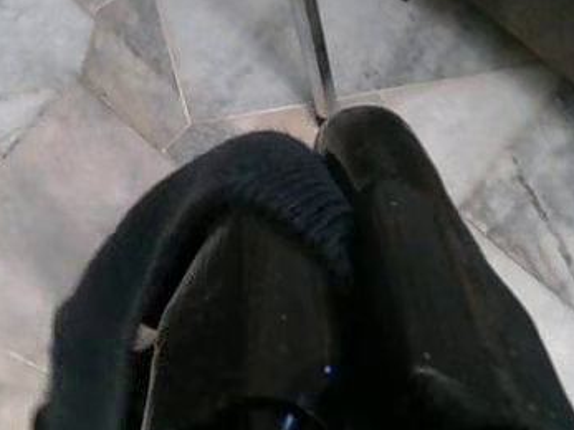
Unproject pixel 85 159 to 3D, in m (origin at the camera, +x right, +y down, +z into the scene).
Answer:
(-0.233, -0.064, 0.752)

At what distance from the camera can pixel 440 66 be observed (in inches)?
35.29

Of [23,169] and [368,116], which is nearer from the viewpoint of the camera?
[368,116]

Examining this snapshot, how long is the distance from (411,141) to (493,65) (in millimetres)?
881

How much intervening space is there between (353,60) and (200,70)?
200 mm

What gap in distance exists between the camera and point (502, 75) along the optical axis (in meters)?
0.910

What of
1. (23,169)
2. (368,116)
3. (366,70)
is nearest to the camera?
(368,116)

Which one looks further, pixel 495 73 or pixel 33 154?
pixel 495 73

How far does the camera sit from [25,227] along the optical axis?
2.330ft

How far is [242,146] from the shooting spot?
0.075 meters

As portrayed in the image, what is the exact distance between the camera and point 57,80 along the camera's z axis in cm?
78.3

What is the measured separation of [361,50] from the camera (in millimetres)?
881

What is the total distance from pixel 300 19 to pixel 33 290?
0.404 m

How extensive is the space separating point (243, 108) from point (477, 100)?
0.308m

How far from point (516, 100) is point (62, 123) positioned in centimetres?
58.3

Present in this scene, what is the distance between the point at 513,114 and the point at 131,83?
0.492 meters

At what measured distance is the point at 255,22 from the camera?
34.04 inches

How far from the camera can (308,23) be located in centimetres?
70.6

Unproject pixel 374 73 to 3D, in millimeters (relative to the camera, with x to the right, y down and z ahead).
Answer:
(112, -183, 872)

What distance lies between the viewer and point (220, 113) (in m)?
0.807

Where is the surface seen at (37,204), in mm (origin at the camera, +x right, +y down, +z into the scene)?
(-279, -12, 723)

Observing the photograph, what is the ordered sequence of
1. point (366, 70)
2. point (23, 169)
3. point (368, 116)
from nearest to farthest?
point (368, 116), point (23, 169), point (366, 70)
